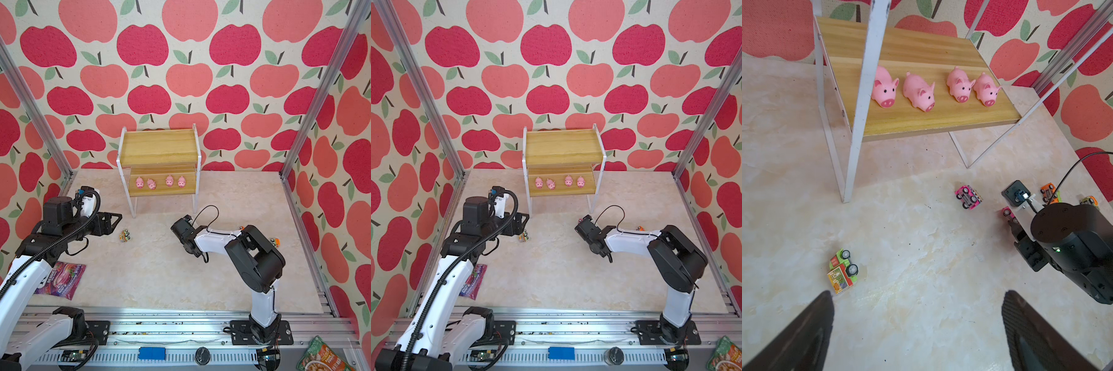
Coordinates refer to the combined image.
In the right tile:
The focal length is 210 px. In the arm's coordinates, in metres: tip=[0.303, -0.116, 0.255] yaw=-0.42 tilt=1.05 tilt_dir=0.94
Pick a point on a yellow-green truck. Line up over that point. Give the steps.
Yellow-green truck: pixel (842, 271)
Spot straight below the gripper: (861, 310)
Error right in the picture ~ -0.033 m
Error up in the picture ~ 0.042 m
Picture right, in the arm's axes = (cos(yaw), sin(yaw)) = (cos(-0.42), sin(-0.42)) = (0.913, -0.408)
Picture up, in the arm's axes = (-sin(yaw), cos(yaw)) = (0.408, 0.913)
Move = error right * picture right + error up * picture up = -0.033 * (0.913, -0.408) + 0.042 * (0.408, 0.913) = (-0.013, 0.052) m
Target = tip + move = (0.303, -0.116) + (-0.013, 0.052) = (0.290, -0.064) m
Length of the move = sqrt((-0.013)**2 + 0.052**2) = 0.054 m
Lined up already (within 0.02 m)? 0.054 >= 0.02, so no
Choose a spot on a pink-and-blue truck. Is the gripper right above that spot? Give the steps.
Pink-and-blue truck: pixel (969, 197)
Spot straight below the gripper: (861, 310)
Error right in the picture ~ 0.186 m
Error up in the picture ~ 0.187 m
Picture right, in the arm's axes = (cos(yaw), sin(yaw)) = (cos(-0.42), sin(-0.42)) = (0.913, -0.408)
Picture up, in the arm's axes = (-sin(yaw), cos(yaw)) = (0.408, 0.913)
Move = error right * picture right + error up * picture up = 0.186 * (0.913, -0.408) + 0.187 * (0.408, 0.913) = (0.246, 0.095) m
Target = tip + move = (0.303, -0.116) + (0.246, 0.095) = (0.549, -0.021) m
Length of the move = sqrt(0.246**2 + 0.095**2) = 0.264 m
Lined up (within 0.02 m)? 0.264 >= 0.02, so no
